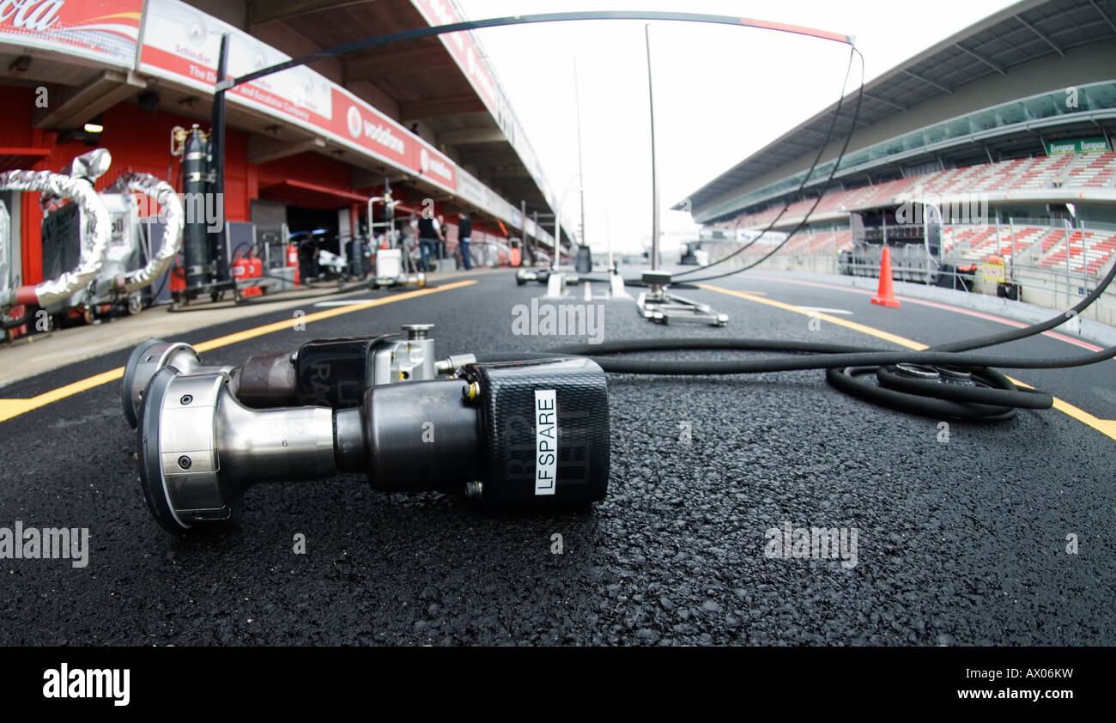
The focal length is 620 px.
What is the Euclidean distance between the black rubber hose near (x=918, y=399) and the black knurled grip near (x=524, y=427)? I need it in inches. Leave out the unit. 28.6
Estimate depth: pixel (x=273, y=464). I need it in inches. Leave out the unit. 23.7
Quick one: depth of pixel (x=331, y=443)? I need it in inches. Leave out the unit. 24.0
I'm trying to figure out if the black rubber hose near (x=918, y=399) or the black knurled grip near (x=524, y=427) is closer to the camera. Which? black knurled grip
Compute the depth of the lf spare label in camera coordinates. I need it in inches. Leave out the unit. 24.4
Could you estimate how far pixel (x=515, y=493) is from the camera? I need it in inches. Leave out the unit. 24.6
Is the separation between pixel (x=188, y=393) and the camera under 30 in? Reply YES or NO. YES
Let me check the distance from pixel (x=188, y=393) to the lf spare label near (x=546, y=440). I need it in inches. Leave out the unit. 13.3
